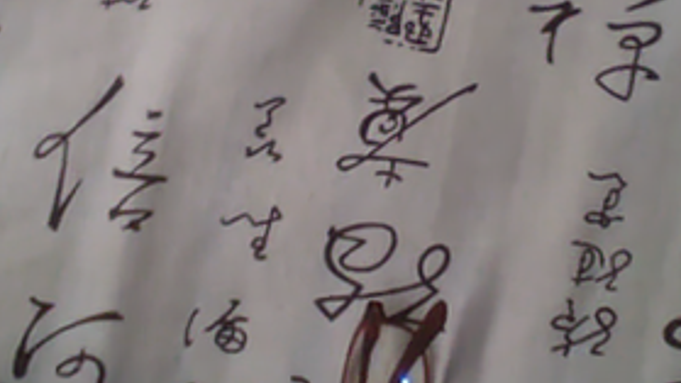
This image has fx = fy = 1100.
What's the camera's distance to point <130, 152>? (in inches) about 13.6 in
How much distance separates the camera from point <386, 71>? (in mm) about 341 mm
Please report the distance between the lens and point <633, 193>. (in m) about 0.337 m
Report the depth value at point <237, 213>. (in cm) about 34.5 cm
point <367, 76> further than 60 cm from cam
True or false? false
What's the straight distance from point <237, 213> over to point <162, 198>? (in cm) about 2.4 cm
